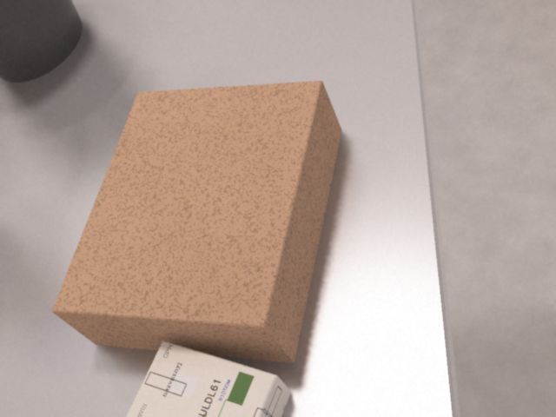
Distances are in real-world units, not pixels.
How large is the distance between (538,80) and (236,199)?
1272mm

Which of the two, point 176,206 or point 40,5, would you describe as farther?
point 40,5

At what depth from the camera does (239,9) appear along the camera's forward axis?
2.006ft

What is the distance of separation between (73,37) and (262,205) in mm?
326

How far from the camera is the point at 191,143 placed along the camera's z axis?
0.468 metres

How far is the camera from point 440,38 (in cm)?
168.9

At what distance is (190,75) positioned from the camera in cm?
58.6

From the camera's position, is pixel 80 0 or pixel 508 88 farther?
pixel 508 88

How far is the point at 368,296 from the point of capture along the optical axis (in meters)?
0.428

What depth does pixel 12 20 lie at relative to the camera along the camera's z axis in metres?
0.592

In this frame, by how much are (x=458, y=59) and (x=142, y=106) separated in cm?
126.7

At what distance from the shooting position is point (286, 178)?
0.428 meters

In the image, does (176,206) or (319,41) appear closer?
(176,206)

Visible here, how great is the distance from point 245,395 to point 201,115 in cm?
18.8

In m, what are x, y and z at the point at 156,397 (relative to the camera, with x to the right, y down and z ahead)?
(-0.068, 0.105, 0.405)

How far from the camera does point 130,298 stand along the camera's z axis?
41.6 centimetres

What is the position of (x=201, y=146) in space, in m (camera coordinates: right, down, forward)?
(-0.049, -0.040, 0.464)
